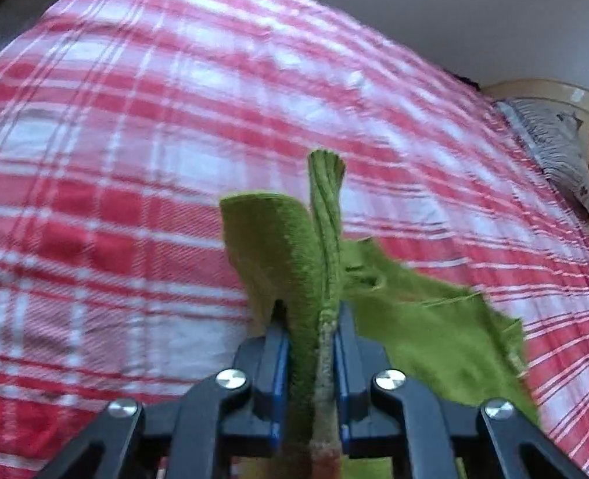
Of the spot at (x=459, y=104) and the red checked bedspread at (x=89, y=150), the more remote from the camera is the spot at (x=459, y=104).
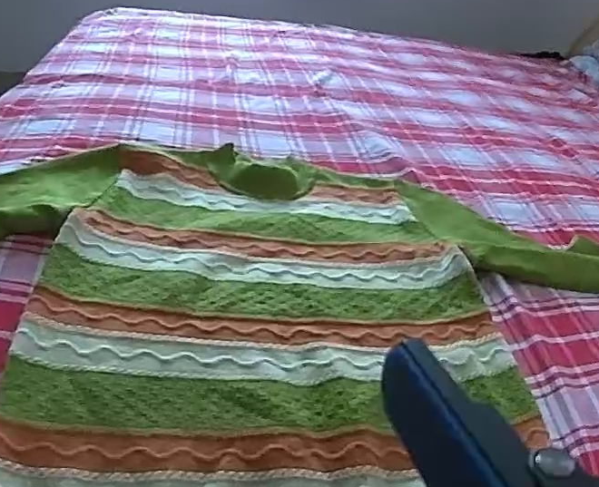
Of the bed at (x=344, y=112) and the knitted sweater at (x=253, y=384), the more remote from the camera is the bed.
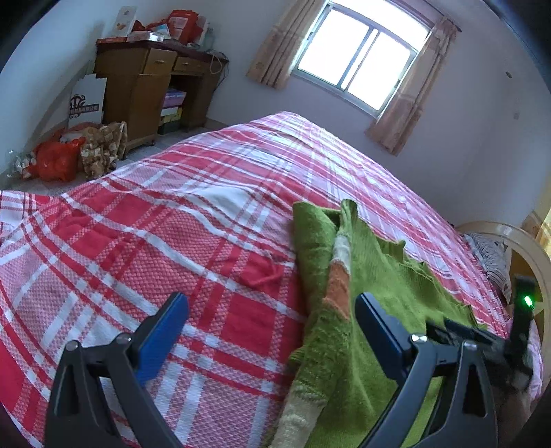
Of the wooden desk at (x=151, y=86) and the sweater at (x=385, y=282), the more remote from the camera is the wooden desk.
